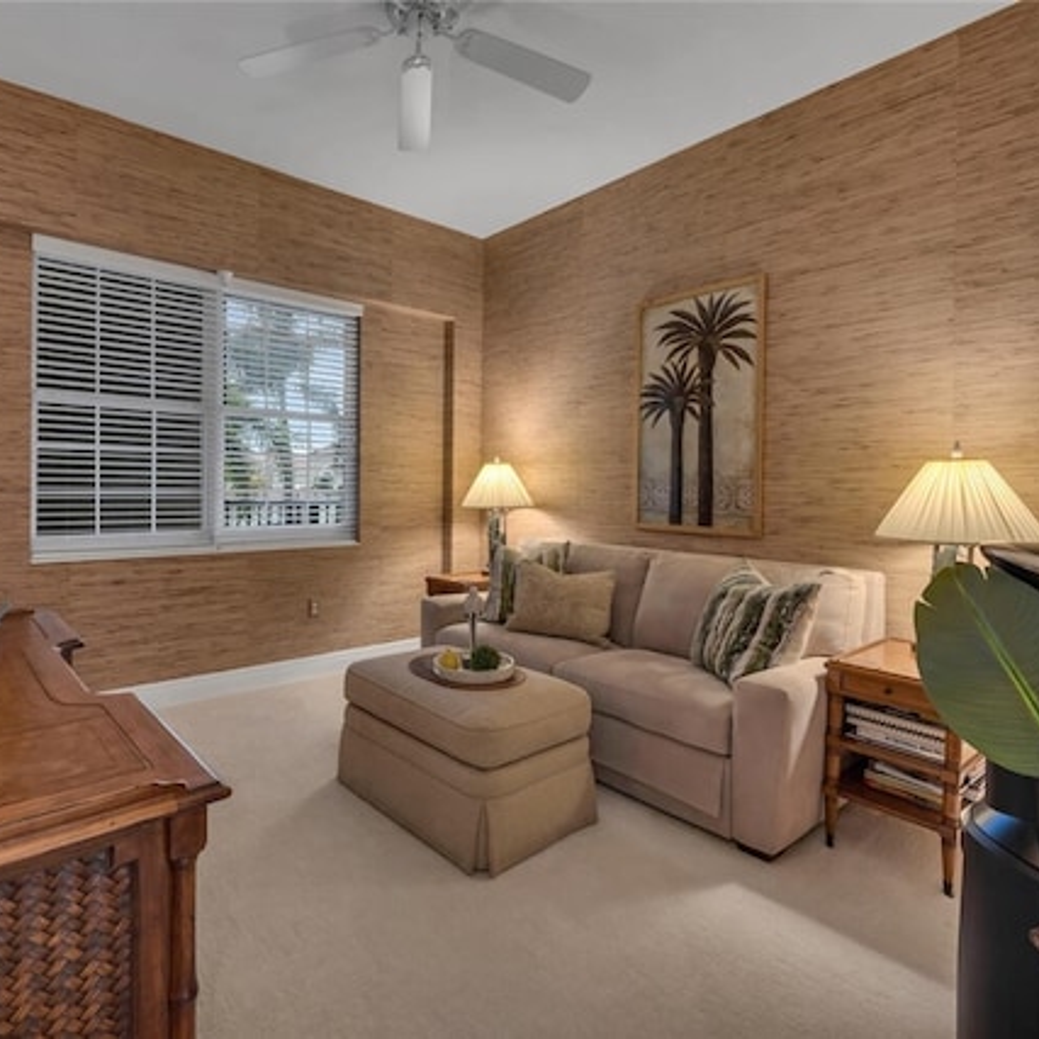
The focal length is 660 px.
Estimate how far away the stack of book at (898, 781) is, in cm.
221.5
